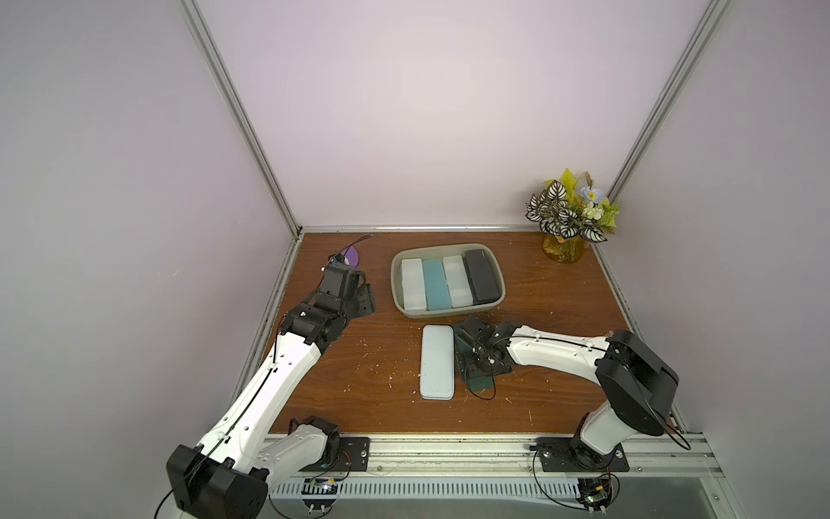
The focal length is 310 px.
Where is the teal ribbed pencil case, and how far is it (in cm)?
(437, 290), 103.5 cm
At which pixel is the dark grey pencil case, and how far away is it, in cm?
(484, 286), 101.0 cm
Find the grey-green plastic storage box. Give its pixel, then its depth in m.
(456, 278), 1.056 m
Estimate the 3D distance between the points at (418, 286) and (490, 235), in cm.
38.7
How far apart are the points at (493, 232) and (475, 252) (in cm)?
18.9
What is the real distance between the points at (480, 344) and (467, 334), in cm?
4.1
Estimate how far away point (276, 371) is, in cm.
46.0
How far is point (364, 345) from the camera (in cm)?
93.7
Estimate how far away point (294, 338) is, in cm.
49.3
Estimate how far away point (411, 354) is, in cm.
91.7
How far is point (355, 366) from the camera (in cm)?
89.5
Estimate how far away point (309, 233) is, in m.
1.244
